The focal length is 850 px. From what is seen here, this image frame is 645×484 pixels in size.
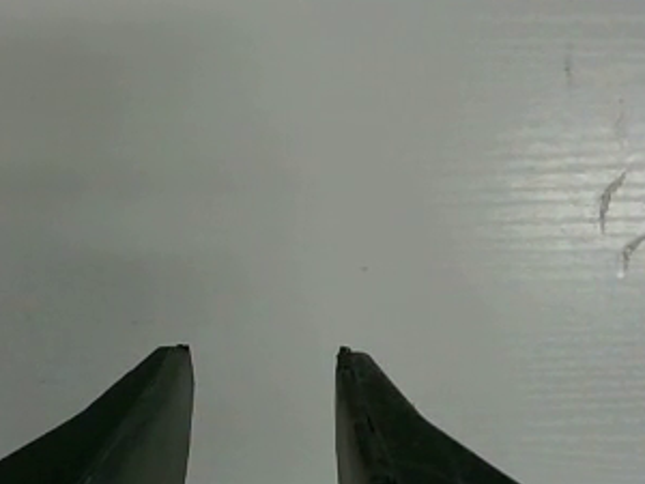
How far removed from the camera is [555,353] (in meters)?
0.246

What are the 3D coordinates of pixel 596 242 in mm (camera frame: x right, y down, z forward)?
(78, 0, 243)

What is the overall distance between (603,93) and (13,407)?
0.653 feet

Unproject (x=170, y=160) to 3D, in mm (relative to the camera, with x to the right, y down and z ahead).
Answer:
(-45, -24, 248)

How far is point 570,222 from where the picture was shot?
24.3cm

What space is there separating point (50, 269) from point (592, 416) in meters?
0.167

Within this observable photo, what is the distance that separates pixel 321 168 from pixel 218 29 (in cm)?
5.0

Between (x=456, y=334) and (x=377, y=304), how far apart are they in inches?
0.98

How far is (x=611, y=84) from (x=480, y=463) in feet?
0.572

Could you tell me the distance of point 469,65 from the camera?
24.0cm

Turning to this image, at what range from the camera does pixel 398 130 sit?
243mm

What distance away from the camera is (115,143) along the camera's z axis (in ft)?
0.814

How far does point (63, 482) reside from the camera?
0.277 ft

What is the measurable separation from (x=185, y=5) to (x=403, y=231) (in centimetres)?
9.0

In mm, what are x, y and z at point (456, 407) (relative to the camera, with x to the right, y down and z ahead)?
(40, 49, 250)

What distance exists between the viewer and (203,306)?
0.825ft

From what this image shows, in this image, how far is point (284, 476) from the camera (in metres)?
0.255

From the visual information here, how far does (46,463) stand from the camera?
0.295 feet
